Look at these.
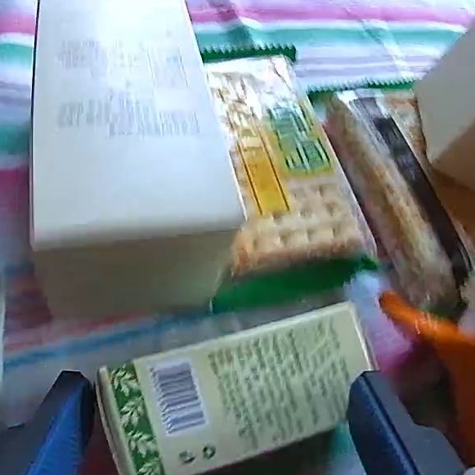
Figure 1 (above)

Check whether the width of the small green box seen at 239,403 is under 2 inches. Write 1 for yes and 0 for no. 1
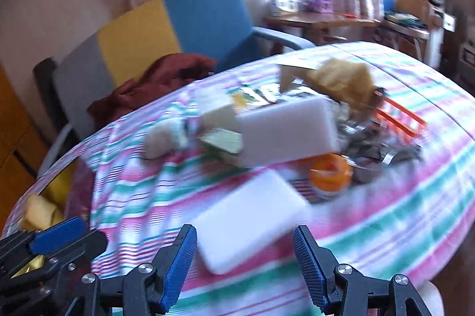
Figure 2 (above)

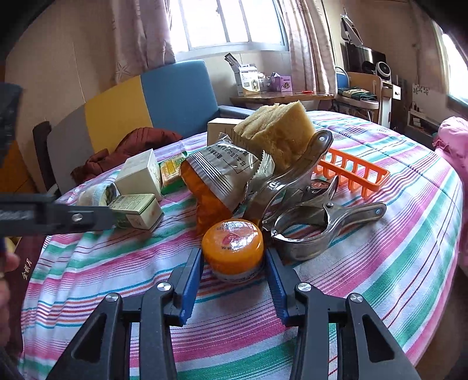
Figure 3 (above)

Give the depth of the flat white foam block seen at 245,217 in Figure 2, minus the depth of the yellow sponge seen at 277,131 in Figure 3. 1.1 inches
